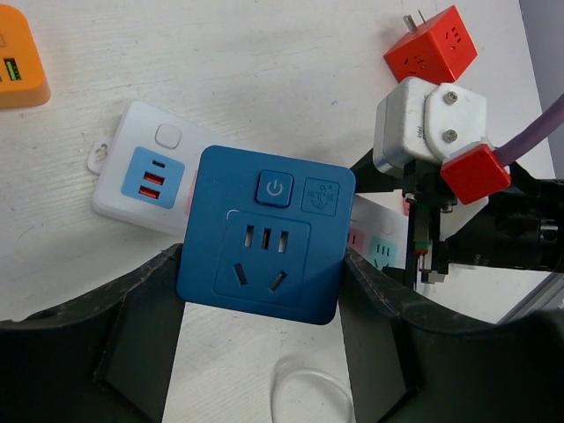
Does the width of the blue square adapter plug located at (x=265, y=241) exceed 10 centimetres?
No.

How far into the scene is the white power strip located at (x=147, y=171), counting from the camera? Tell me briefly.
Maybe 25 centimetres.

